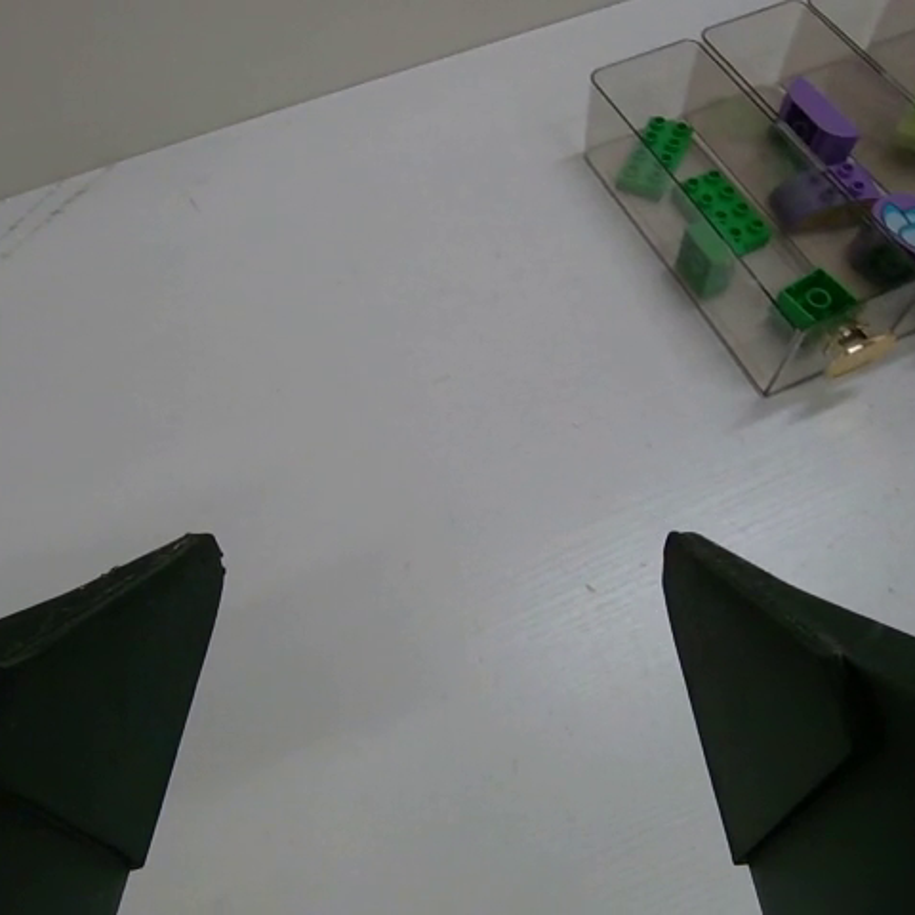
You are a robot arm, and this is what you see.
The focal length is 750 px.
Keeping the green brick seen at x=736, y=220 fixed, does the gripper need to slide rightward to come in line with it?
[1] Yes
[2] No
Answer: 1
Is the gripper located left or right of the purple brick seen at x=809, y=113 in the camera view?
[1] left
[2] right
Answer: 1
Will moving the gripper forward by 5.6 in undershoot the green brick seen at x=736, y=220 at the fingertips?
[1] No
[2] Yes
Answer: 2
